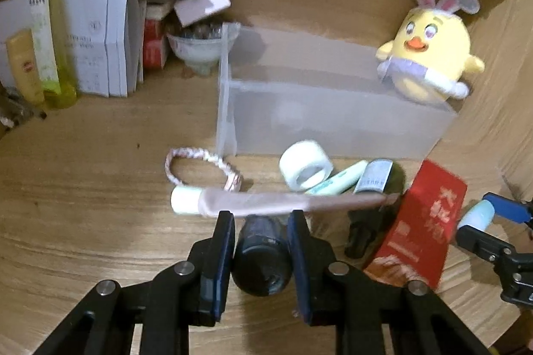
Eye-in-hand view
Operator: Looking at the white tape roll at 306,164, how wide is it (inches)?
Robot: 1.5 inches
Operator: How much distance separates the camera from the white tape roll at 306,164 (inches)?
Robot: 7.9 inches
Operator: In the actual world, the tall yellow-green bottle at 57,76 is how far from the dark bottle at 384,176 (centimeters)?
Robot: 35.4 centimeters
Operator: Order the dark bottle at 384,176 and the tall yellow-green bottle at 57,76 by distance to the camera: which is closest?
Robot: The dark bottle
